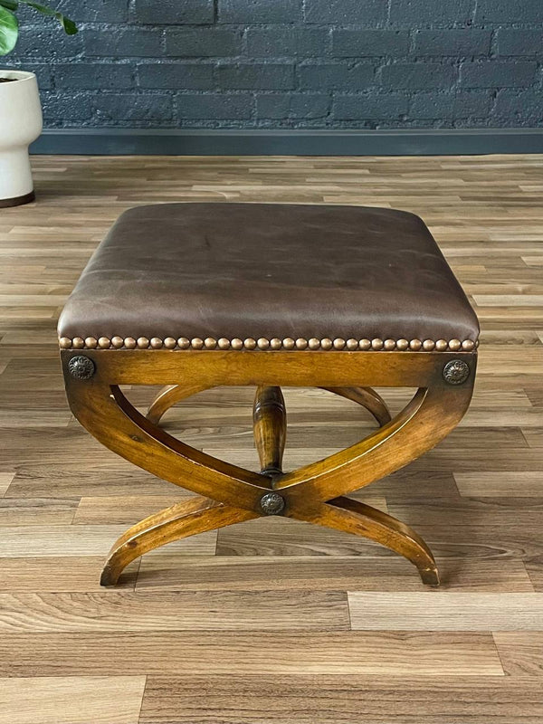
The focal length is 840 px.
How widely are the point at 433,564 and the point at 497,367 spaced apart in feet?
2.22

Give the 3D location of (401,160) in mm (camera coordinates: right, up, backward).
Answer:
(487, 754, -3148)

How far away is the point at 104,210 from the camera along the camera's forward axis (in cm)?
256

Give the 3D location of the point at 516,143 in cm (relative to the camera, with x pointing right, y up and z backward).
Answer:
(93, 83, -321)

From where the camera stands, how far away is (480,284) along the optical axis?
6.73 feet

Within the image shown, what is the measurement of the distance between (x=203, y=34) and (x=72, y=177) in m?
0.71

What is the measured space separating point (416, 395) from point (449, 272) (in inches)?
6.4

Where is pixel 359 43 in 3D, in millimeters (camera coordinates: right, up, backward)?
(318, 1146, -3027)

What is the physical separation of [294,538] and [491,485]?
0.34 meters

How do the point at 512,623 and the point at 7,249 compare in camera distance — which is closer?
the point at 512,623

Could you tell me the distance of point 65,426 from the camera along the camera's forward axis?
144cm

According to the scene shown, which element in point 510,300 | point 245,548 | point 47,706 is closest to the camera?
point 47,706

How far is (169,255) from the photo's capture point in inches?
39.4

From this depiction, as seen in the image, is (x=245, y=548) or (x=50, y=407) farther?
(x=50, y=407)

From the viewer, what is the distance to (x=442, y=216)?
8.28ft

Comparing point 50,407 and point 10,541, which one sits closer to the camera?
point 10,541

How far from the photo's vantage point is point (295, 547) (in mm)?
1154

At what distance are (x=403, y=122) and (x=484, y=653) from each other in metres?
2.53

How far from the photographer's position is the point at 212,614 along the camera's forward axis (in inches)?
40.9

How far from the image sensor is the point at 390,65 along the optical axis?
3.07 m

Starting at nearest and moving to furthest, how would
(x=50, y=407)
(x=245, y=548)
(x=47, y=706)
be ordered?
(x=47, y=706) < (x=245, y=548) < (x=50, y=407)

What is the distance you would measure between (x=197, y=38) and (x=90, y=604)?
2.46m

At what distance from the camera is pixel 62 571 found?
111 cm
